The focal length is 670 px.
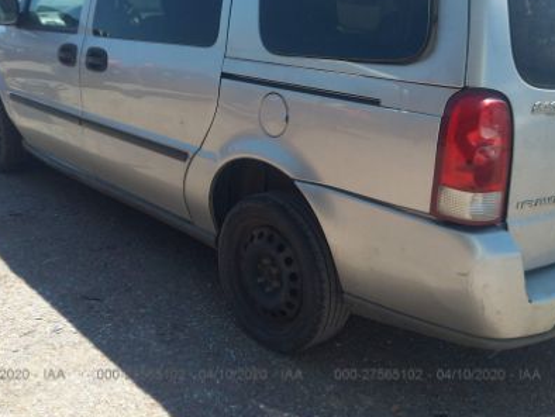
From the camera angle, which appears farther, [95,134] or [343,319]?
[95,134]

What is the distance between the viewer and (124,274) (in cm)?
378

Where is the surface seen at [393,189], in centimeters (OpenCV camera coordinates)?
(41, -7, 231)

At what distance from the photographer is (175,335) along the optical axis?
10.4ft

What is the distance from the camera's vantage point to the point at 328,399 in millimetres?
2702

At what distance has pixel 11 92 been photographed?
4.84 m

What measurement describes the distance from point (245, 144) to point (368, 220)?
2.35 ft

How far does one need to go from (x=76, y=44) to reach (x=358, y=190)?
90.4 inches

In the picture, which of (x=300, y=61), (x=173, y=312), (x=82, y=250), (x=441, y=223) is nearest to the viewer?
(x=441, y=223)

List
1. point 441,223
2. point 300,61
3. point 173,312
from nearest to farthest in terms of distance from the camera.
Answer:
point 441,223 → point 300,61 → point 173,312

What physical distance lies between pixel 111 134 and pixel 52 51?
2.72ft

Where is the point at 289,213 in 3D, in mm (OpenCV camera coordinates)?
(50, 20, 2715)

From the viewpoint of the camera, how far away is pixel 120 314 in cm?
334

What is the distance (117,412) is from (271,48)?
156cm

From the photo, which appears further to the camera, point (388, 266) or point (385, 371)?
point (385, 371)

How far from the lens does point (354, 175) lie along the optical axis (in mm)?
2428

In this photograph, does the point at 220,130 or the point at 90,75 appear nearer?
the point at 220,130

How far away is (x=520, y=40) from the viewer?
214 centimetres

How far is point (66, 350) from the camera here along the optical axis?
304 centimetres

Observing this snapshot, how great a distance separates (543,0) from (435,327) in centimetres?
120

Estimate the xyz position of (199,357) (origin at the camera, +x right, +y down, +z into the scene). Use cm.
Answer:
(-34, 66, 299)

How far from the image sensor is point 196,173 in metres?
3.20

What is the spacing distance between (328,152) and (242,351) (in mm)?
1069
